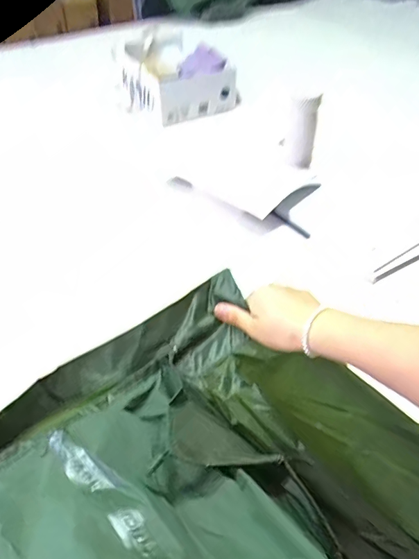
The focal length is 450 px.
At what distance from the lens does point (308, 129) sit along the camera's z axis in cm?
95.7

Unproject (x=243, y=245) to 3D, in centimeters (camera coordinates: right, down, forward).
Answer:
(7.0, -6.9, 91.7)

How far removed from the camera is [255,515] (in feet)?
1.180

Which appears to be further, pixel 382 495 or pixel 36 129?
pixel 36 129

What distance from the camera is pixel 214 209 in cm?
91.0

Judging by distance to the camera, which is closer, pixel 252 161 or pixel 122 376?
pixel 122 376

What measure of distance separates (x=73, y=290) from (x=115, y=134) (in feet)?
1.627

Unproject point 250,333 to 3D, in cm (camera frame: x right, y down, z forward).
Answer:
(4.3, 5.6, 46.9)

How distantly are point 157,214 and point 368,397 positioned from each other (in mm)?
612

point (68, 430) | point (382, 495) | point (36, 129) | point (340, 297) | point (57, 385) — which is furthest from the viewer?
point (36, 129)

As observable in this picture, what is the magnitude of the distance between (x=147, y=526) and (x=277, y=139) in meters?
0.907

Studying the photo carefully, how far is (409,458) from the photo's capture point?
455mm

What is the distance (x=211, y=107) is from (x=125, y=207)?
0.420 meters

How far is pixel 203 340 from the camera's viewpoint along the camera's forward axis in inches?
18.85

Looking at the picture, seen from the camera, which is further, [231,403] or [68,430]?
[231,403]

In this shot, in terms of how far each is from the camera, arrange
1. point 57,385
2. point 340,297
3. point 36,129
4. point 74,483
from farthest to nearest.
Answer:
1. point 36,129
2. point 340,297
3. point 57,385
4. point 74,483

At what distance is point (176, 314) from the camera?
467mm

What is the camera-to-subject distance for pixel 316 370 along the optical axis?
0.480 meters

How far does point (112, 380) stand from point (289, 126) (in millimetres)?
764

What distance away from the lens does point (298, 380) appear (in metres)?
0.482

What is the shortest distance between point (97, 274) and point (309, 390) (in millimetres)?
628

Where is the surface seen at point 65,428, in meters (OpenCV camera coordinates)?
(-0.119, 0.124, 0.372)

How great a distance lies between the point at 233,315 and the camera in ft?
1.587
